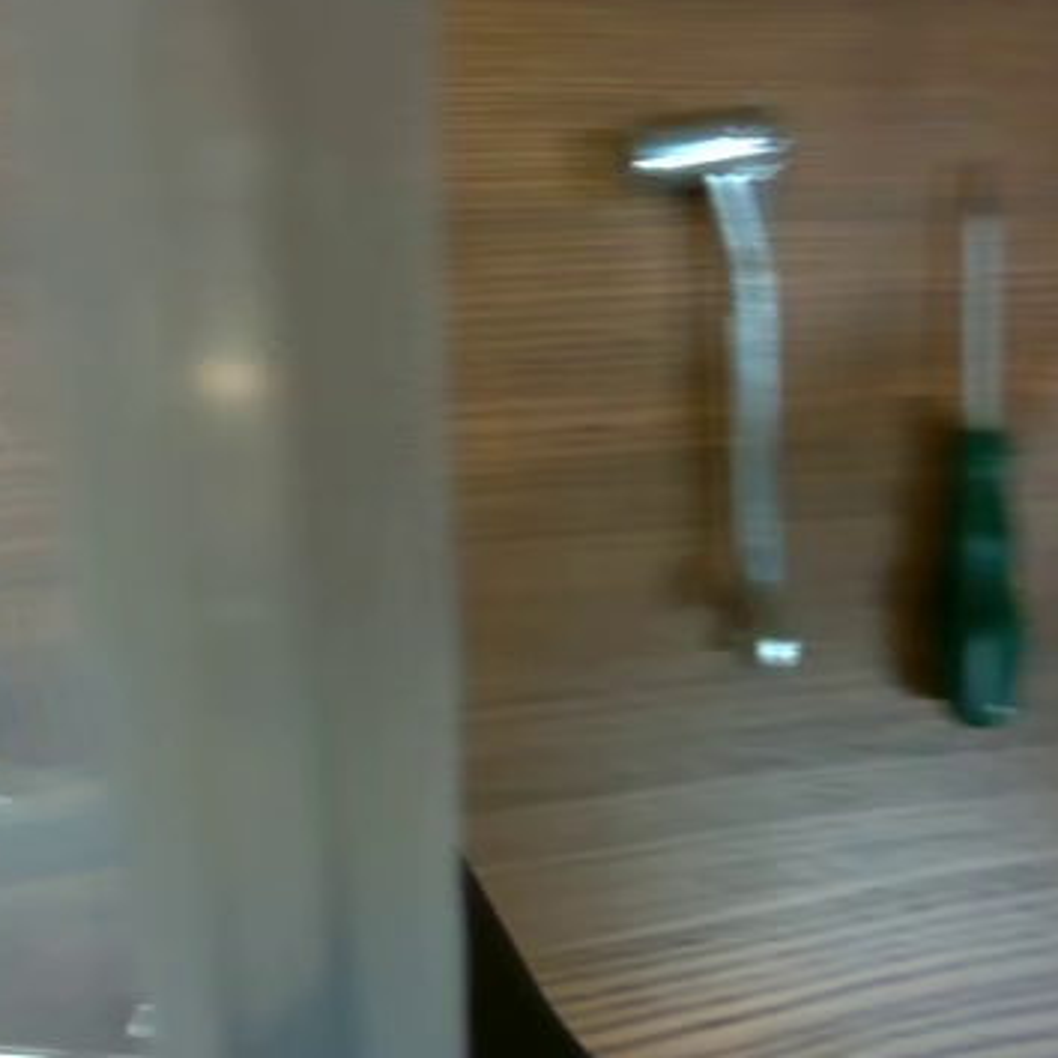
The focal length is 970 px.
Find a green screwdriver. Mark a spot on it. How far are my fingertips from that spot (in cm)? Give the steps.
Where the fingertips would meet: pixel (386, 867), depth ≈ 9.5 cm
Green screwdriver: pixel (981, 623), depth ≈ 23.0 cm
Ahead = object depth - fingertip depth = 23.0 - 9.5 = 13.5 cm
Right of the fingertips ≈ 14.1 cm
Down from the fingertips ≈ -1.0 cm
Total distance = √(ahead² + right² + down²) = √(13.5² + 14.1² + (-1.0)²) = 19.5 cm
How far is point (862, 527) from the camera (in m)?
0.240
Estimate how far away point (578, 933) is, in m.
0.235
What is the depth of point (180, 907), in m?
0.213
